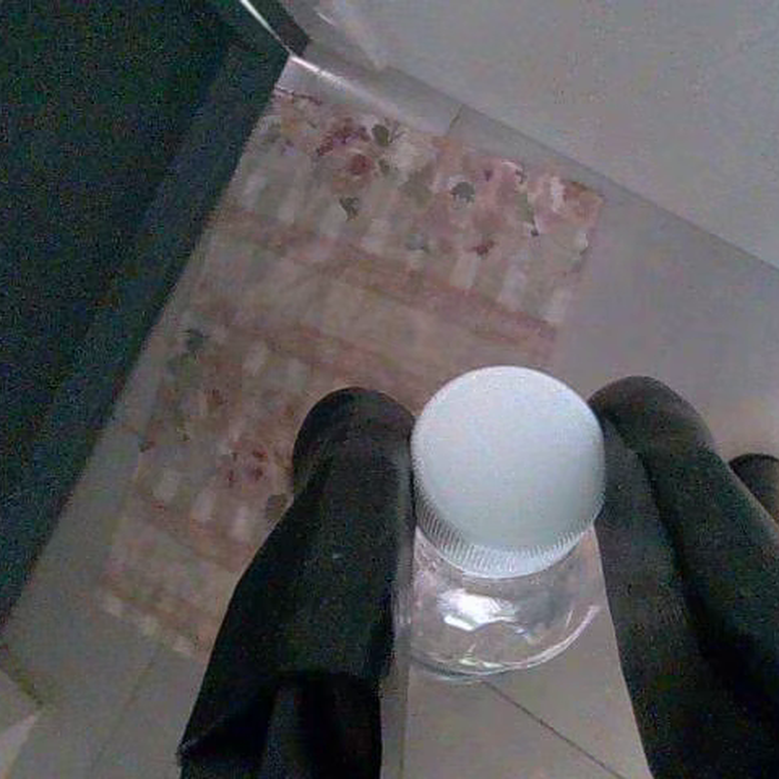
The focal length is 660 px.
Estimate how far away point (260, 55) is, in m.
0.677
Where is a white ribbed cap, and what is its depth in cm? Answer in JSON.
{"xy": [508, 447], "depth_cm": 8.9}
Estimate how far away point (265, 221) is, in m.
0.734
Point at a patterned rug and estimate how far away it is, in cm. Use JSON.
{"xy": [387, 258], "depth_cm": 70.4}
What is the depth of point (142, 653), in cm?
77.8
